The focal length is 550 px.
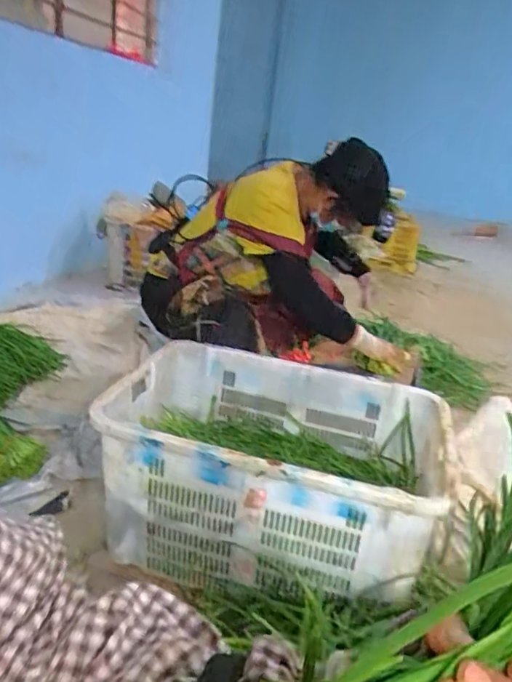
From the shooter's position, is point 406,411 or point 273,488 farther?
point 406,411

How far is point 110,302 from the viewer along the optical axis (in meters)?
2.50

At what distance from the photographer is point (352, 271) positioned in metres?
1.81

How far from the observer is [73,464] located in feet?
4.74

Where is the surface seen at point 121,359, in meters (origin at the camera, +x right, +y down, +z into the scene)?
(-0.498, 0.068, 2.025)

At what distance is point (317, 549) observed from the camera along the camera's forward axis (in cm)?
97.4

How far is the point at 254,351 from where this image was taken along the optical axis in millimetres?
1357

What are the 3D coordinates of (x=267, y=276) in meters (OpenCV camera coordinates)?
(0.029, -0.168, 1.435)

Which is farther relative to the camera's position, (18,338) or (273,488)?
(18,338)

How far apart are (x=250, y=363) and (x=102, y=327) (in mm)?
1053

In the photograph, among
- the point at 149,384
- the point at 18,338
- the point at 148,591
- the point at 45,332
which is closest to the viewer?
the point at 148,591

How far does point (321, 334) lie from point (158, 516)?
0.71 meters

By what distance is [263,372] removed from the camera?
132.7 centimetres

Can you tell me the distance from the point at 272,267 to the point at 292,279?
60 mm

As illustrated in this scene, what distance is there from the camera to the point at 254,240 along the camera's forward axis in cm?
137.4

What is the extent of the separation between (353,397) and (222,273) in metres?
0.47

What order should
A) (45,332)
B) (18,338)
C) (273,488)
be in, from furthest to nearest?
(45,332) > (18,338) > (273,488)

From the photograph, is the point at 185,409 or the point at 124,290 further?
the point at 124,290

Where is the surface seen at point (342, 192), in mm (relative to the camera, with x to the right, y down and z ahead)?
(216, -374, 1378)

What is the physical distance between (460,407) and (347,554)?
1313mm

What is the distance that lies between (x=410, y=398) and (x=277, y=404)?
12.37 inches

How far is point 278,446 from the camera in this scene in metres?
1.37

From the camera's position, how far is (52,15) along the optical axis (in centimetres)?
215.3
